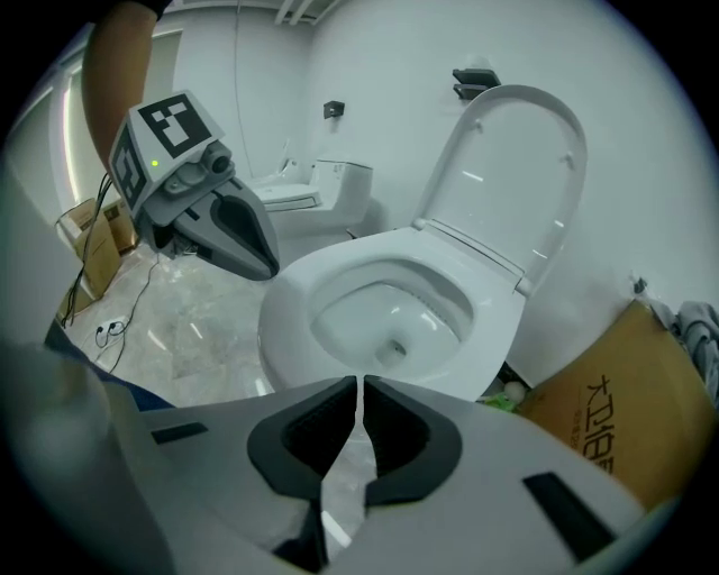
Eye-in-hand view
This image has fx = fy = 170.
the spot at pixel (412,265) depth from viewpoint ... 0.401 m.
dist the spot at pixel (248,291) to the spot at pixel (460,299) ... 0.932 m.
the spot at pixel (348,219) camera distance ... 0.888 m.
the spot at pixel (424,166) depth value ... 0.679 m.
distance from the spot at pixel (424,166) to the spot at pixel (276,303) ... 0.875 m.
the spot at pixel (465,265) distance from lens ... 0.372 m.
